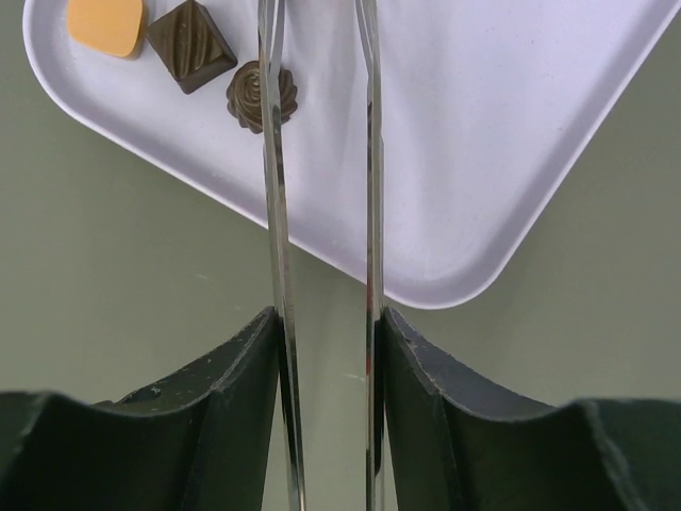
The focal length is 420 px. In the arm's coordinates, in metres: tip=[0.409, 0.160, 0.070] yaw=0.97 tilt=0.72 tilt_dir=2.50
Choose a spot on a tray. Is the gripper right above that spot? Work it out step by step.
Tray: pixel (479, 160)
Going straight down, the gripper lands at: (327, 284)
Gap right in the picture ≈ 0.068 m
Gap up in the picture ≈ 0.058 m
Picture right, in the arm's axes = (cos(yaw), sin(yaw)) = (cos(0.97), sin(0.97)) = (0.565, 0.825)
Picture up, in the arm's axes = (-sin(yaw), cos(yaw)) = (-0.825, 0.565)
Move = gap right × picture right + gap up × picture up = 0.068 × (0.565, 0.825) + 0.058 × (-0.825, 0.565) = (-0.009, 0.089) m
Goal = tip + move = (0.409, 0.160) + (-0.009, 0.089) = (0.400, 0.249) m
Length of the move = √((-0.009)² + 0.089²) = 0.089 m
Lined up (within 0.02 m)? 0.089 ≥ 0.02, so no
